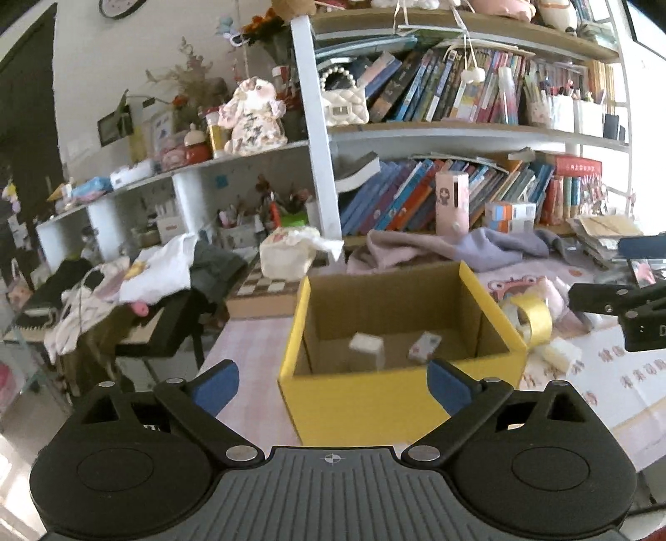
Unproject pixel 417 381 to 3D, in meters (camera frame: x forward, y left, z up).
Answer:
(0.260, -0.073, -0.084)

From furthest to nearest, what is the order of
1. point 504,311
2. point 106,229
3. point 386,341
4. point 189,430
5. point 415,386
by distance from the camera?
1. point 106,229
2. point 386,341
3. point 504,311
4. point 415,386
5. point 189,430

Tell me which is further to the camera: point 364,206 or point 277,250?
point 364,206

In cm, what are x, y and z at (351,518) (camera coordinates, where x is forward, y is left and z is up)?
(4.2, -0.3, -3.9)

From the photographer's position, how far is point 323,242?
57.1 centimetres

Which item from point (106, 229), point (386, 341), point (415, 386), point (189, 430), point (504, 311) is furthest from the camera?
point (106, 229)

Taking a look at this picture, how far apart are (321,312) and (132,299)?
1.513 feet

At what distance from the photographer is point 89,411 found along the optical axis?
0.212 feet

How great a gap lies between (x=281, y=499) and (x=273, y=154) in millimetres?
993

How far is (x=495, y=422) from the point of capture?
0.071 metres

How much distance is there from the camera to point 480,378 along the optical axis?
25.6 cm

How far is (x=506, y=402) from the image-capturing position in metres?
0.078

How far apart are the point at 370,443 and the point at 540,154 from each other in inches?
37.74

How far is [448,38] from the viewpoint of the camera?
513mm

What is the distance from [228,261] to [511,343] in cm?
63.8

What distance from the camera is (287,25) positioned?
58.0cm

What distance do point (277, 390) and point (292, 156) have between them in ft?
2.416

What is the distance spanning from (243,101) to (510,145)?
0.782 m

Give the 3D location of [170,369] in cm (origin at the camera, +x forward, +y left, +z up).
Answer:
(107.3, 64.7, -32.2)

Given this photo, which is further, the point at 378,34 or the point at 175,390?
the point at 378,34

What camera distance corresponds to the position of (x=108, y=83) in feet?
2.471

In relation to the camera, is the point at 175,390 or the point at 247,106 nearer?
the point at 175,390

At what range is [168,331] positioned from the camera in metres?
0.557
